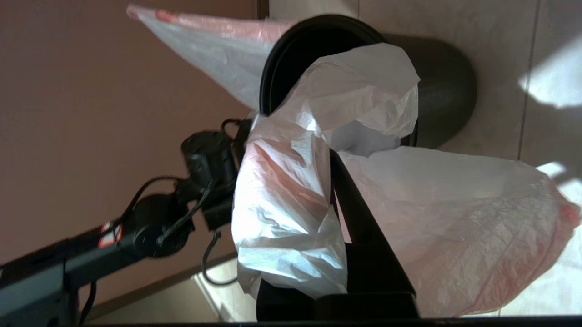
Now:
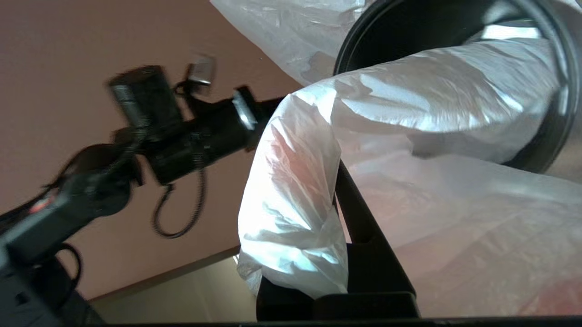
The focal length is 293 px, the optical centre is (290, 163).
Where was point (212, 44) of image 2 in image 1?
[164, 70]
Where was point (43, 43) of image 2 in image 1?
out of view
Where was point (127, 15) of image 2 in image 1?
[75, 43]
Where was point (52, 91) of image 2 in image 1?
out of view
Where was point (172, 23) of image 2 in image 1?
[122, 50]
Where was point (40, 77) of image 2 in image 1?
out of view
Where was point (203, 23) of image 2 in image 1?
[155, 50]
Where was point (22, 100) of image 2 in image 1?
out of view
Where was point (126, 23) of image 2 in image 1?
[75, 50]
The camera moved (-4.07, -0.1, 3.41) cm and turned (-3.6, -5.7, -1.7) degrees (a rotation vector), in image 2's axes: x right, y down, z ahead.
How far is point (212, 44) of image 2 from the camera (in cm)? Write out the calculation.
Same point in image 1: (164, 70)
Lens distortion: small
Without the rotation = (164, 70) rotated by (3.6, 5.7, 1.7) degrees = (198, 50)
Disparity in x = 198 − 212 = -14 px
Pixels from centre = 198 − 290 = -92 px
Depth = (focal length × move right − pixels from centre × move ahead) ÷ disparity = (293 × (-4.07) − (-92) × 3.41) ÷ (-14) = (-1192.51 − (-313.72)) ÷ (-14) = -878.79 ÷ (-14) = 62.8 cm
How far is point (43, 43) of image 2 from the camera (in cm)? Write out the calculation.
Same point in image 1: out of view, so can't triangulate
Depth by eye ≈ 46.8 cm
